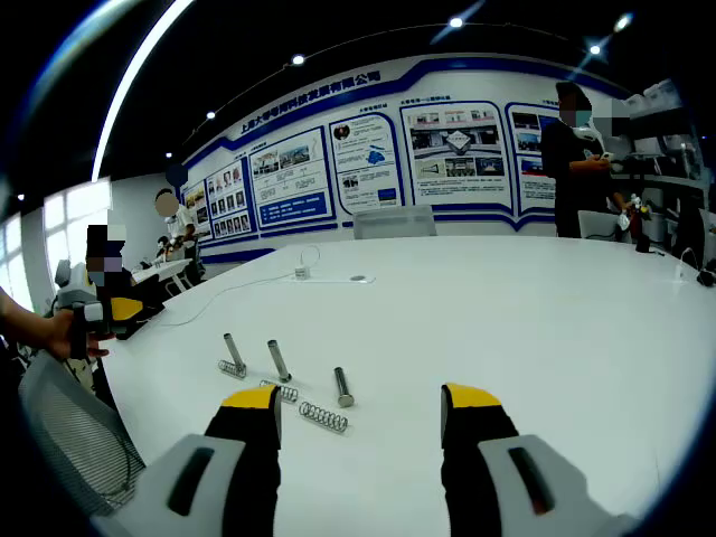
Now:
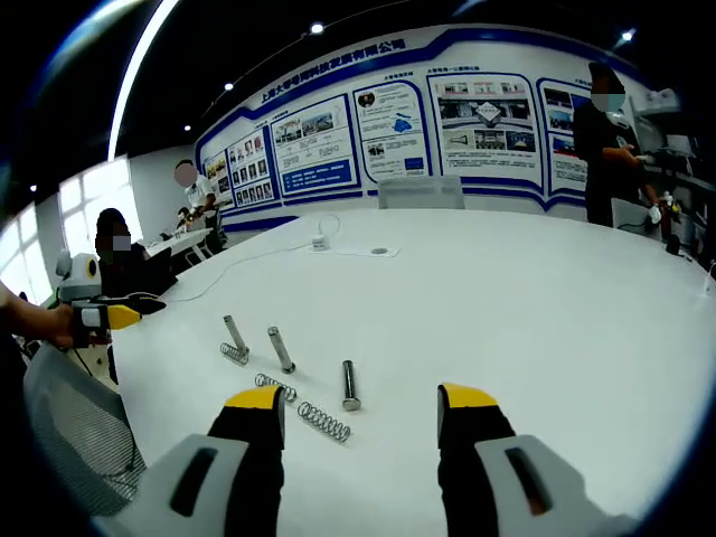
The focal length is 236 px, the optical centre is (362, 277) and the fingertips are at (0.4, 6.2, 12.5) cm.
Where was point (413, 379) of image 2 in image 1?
[404, 384]
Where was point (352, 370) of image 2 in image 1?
[343, 375]
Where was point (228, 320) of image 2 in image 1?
[228, 337]
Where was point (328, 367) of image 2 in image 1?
[321, 373]
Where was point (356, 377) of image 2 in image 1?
[347, 381]
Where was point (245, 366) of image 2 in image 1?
[244, 379]
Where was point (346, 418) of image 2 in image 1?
[342, 413]
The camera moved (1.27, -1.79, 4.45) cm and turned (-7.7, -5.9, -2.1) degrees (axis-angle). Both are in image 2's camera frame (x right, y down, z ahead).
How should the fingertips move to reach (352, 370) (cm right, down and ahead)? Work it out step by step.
In image 1: (343, 375)
Lens distortion: small
With the camera's turn undone = (343, 375) rotated by (7.7, 5.9, 2.1) degrees = (365, 339)
Parallax in y = 339 - 370 = -31 px
Pixels from centre = 339 - 277 = 62 px
Depth = (focal length · move down - pixels from centre · move ahead) / parallax = (236 · (-1.79) - 62 · 4.45) / (-31) = (-422.44 - 275.9) / (-31) = -698.34 / (-31) = 22.5 cm
Right of the camera ≈ -1.0 cm
Down from the camera ≈ 9.4 cm
From the fingertips = (right, down, depth) - fingertips = (-1.0, 9.4, 22.5) - (0.4, 6.2, 12.5) = (-1.4, 3.2, 10.0) cm
Would closing now pinch that exact spot? no
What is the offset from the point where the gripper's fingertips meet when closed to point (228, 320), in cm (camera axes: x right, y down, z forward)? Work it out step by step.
In image 1: (228, 337)
Lens distortion: too large to triangulate
Depth by eye ≈ 25.7 cm
Right of the camera ≈ -16.6 cm
Down from the camera ≈ 5.4 cm
From the fingertips = (right, down, depth) - fingertips = (-16.6, 5.4, 25.7) - (0.4, 6.2, 12.5) = (-17.0, -0.8, 13.2) cm
Would closing now pinch that exact spot? no
